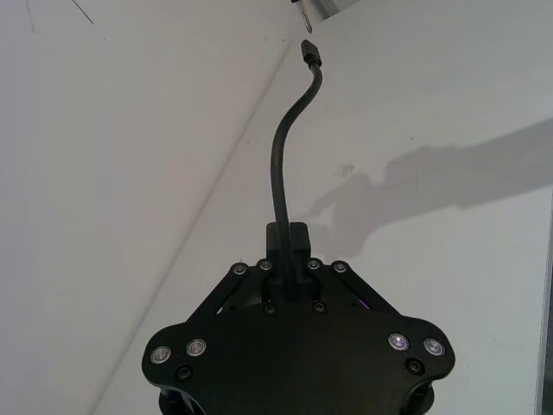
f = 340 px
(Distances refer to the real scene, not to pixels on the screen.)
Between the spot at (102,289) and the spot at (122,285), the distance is 3 cm.
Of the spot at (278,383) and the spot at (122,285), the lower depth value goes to the spot at (278,383).
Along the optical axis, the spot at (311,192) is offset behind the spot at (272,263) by 29 cm.
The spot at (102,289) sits 51 cm from the camera.
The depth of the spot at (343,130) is 48 cm.
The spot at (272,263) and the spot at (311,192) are 30 cm apart.
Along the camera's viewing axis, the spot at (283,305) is 11 cm out.
